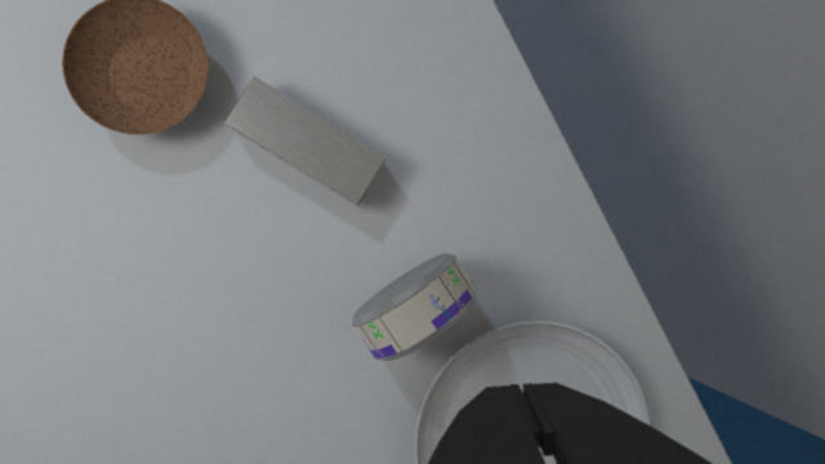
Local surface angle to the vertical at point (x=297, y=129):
90 deg
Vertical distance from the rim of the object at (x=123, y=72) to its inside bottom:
20 millimeters
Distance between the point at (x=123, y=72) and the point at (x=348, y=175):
182 millimeters
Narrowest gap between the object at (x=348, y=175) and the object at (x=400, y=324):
62 millimeters
